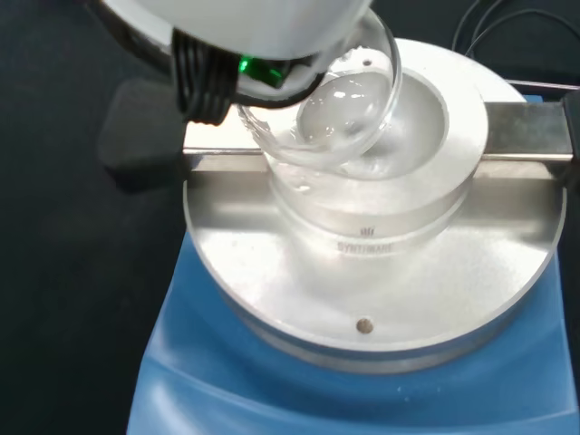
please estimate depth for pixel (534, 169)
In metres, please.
0.190m
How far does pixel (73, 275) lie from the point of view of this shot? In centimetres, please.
29.7cm
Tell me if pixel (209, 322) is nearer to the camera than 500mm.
yes
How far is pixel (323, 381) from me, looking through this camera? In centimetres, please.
20.4cm
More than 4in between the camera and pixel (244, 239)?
yes
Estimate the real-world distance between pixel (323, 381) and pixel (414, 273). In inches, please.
2.1in
